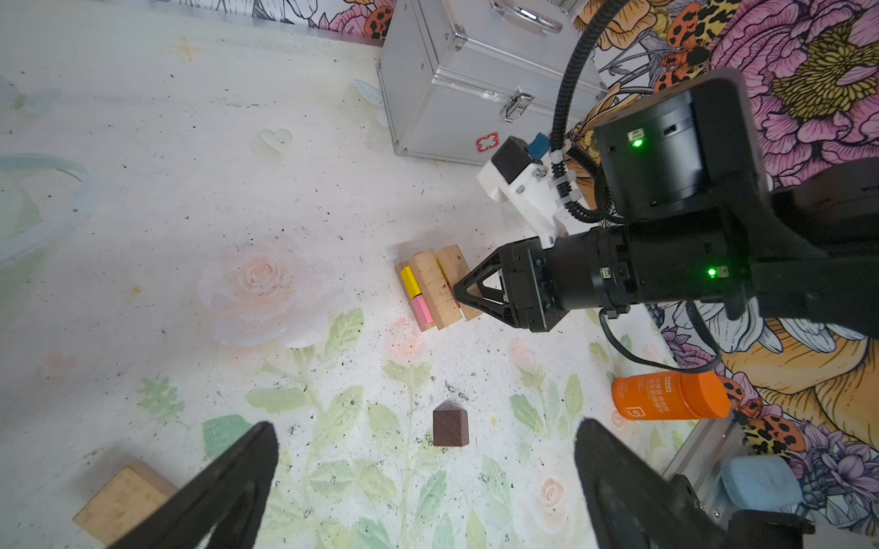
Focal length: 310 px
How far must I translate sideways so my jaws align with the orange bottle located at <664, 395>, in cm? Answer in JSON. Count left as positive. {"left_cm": -28.7}
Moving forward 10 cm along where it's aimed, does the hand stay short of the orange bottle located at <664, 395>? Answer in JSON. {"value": true}
